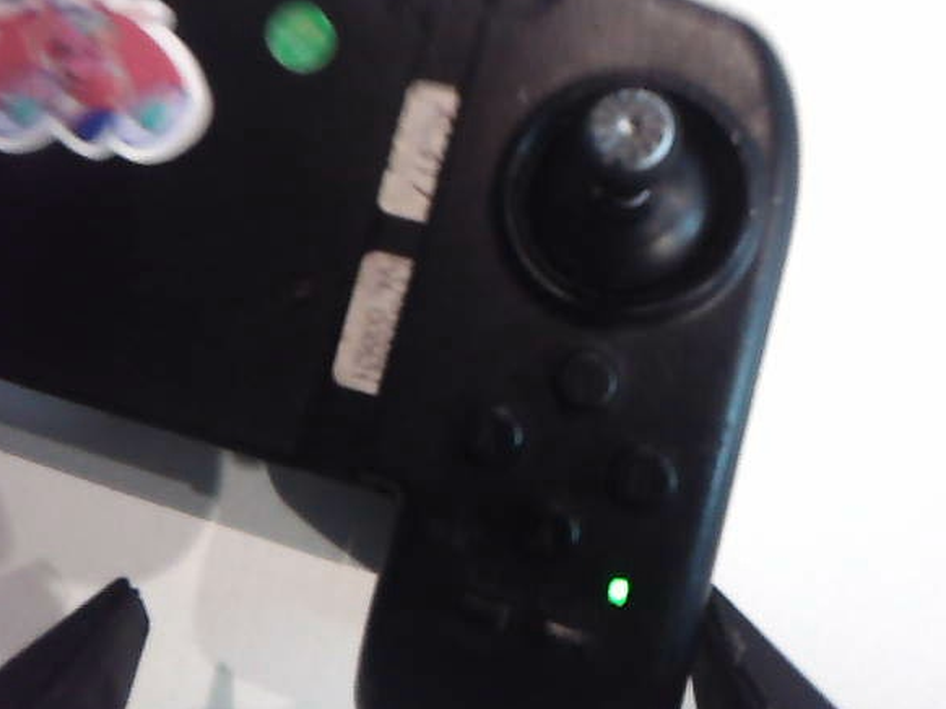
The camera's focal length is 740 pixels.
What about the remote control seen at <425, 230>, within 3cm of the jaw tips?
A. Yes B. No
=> B
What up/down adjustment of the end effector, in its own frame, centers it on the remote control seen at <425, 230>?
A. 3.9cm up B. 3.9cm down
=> A
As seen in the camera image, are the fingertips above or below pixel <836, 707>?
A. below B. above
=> B
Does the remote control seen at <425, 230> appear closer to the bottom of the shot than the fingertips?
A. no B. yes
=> A
